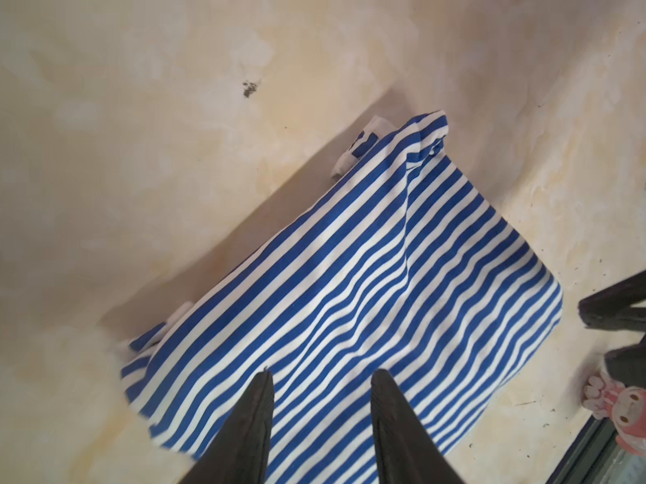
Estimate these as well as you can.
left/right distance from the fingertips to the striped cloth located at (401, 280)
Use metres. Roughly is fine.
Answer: Around 0.05 m to the right.
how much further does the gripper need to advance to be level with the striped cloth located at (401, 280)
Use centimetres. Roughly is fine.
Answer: About 7 cm.
